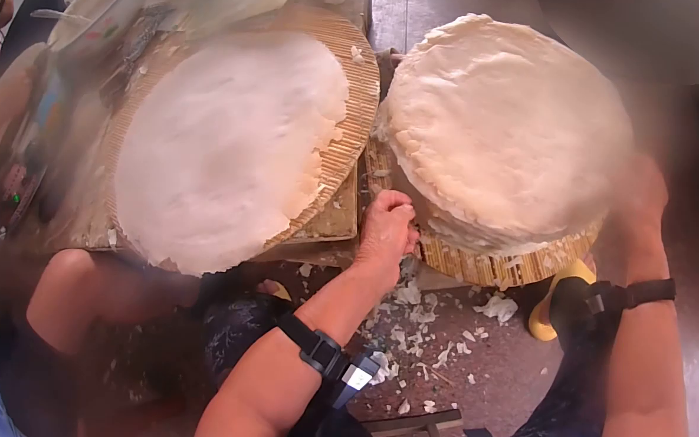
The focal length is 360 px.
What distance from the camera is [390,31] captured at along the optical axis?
3.489 feet

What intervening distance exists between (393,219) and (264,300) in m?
0.53

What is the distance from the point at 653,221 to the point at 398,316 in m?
0.59

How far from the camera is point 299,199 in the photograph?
0.39 metres

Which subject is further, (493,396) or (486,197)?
(493,396)

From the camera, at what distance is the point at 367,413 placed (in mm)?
738

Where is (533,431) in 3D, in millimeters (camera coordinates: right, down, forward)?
(216, 275, 355)

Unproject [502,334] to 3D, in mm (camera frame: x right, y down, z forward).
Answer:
(344, 273, 752)

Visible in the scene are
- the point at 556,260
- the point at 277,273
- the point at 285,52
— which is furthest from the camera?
the point at 277,273

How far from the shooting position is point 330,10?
492mm

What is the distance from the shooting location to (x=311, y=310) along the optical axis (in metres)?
0.35

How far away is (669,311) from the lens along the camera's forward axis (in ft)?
0.83

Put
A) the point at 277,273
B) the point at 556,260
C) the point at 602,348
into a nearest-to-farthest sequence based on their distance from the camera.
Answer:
the point at 602,348 → the point at 556,260 → the point at 277,273

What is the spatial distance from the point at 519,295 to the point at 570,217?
1.411ft

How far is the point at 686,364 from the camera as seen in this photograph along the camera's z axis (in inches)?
24.05

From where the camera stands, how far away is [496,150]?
0.44m

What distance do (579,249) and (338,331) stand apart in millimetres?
439

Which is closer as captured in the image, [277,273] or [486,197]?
[486,197]

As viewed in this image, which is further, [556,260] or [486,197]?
[556,260]

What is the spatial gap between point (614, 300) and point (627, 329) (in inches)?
1.57

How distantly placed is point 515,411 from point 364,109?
724 millimetres

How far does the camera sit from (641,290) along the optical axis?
11.14 inches

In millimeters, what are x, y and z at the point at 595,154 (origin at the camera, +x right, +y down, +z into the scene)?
(342, -96, 420)
